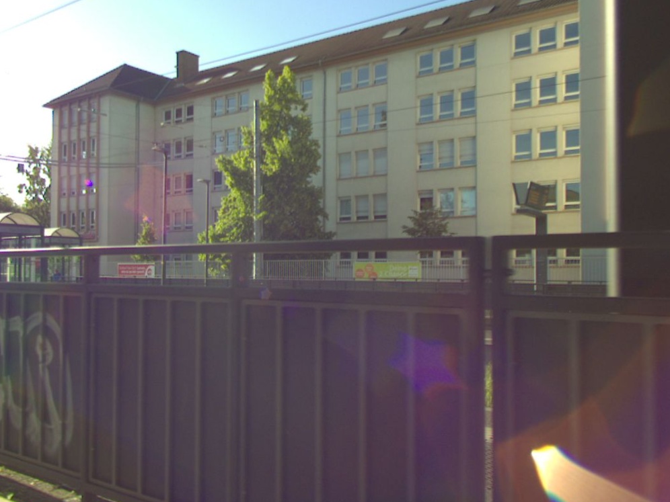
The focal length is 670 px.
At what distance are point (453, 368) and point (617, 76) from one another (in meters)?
8.61

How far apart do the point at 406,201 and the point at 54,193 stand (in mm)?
34056

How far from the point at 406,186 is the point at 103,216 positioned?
26799 millimetres

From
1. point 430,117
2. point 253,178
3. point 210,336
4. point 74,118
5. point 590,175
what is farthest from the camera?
point 74,118

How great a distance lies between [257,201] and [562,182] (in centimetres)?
1847

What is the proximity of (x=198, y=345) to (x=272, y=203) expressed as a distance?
32093 mm

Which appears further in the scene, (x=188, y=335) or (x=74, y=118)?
(x=74, y=118)

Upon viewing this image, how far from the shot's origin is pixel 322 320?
65.6 ft

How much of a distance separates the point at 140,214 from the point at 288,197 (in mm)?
22876

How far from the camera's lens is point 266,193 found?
43.1 meters

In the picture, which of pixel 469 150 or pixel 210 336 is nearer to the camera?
pixel 210 336

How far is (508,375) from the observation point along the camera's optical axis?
31.5 feet

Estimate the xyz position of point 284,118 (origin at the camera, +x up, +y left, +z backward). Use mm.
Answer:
(8628, 3469, -45078)

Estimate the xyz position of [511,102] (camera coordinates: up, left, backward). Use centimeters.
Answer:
(924, -1095, -4580)

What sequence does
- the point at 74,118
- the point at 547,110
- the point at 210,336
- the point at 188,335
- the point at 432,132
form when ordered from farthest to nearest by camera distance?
the point at 74,118 > the point at 432,132 > the point at 547,110 > the point at 210,336 > the point at 188,335

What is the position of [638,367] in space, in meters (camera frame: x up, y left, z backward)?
(-1.53, -4.00, -10.07)

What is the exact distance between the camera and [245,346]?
11.7 m

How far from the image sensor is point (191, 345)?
12.5 m

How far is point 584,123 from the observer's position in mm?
43663

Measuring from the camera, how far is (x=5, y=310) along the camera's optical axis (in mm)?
17966

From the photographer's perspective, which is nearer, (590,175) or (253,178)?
(590,175)

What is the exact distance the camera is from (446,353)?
1139cm

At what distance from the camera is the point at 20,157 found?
26.9m
